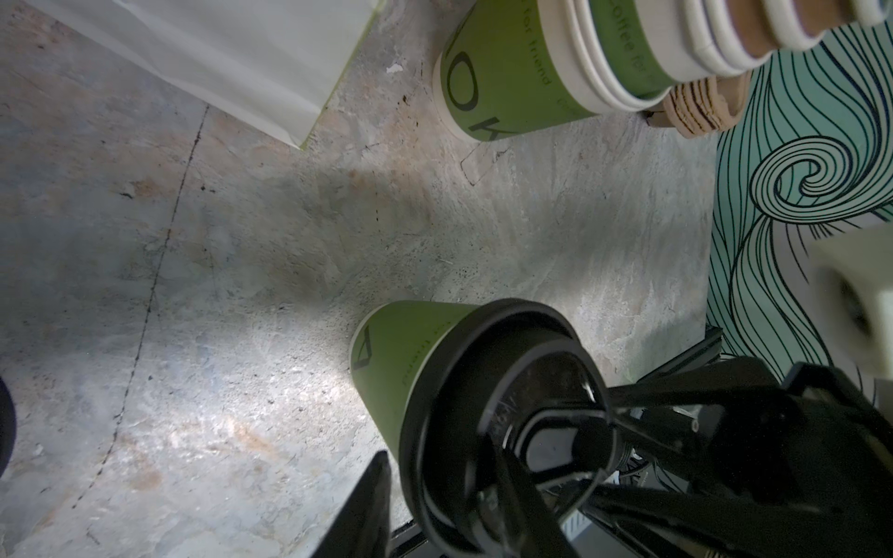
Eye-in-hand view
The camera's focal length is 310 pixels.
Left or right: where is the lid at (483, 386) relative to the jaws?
Right.
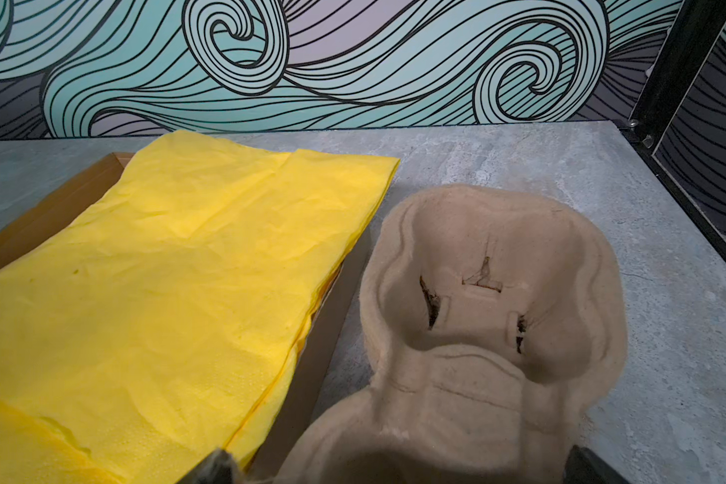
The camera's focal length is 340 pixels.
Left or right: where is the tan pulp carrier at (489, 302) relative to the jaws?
Right.
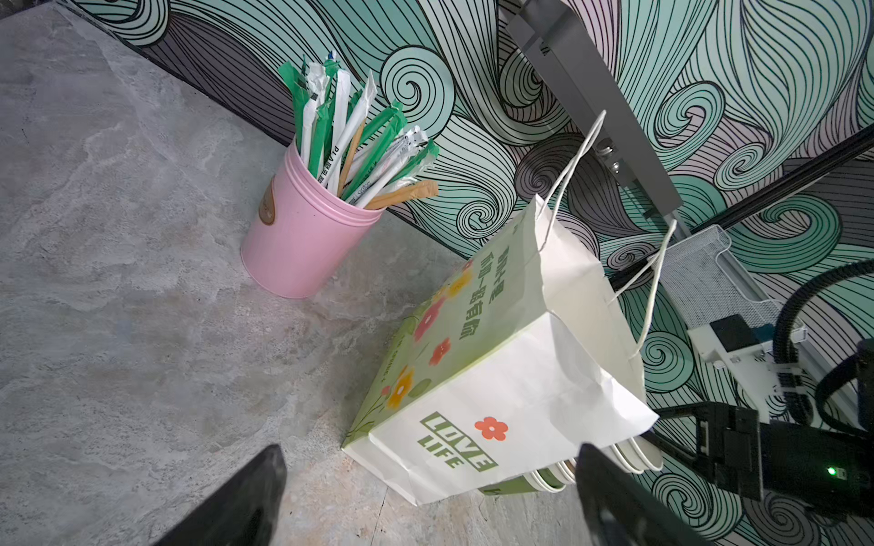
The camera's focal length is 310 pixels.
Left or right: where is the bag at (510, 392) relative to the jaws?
Right.
